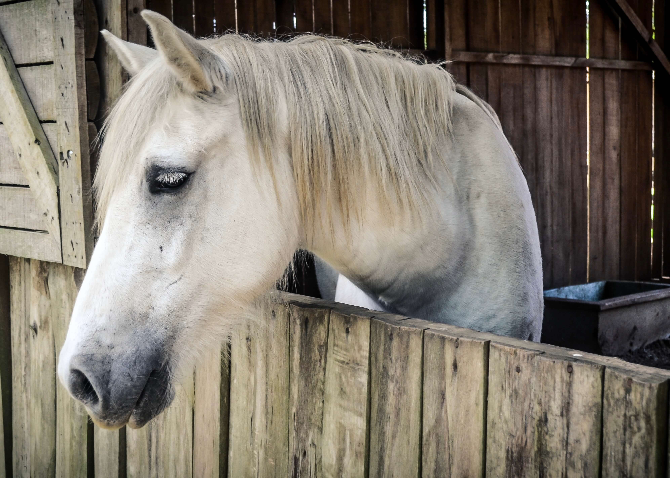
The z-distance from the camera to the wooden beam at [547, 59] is 3.75 m.
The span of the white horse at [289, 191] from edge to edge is 0.44 m.
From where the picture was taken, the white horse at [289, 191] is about 1.38 m away.
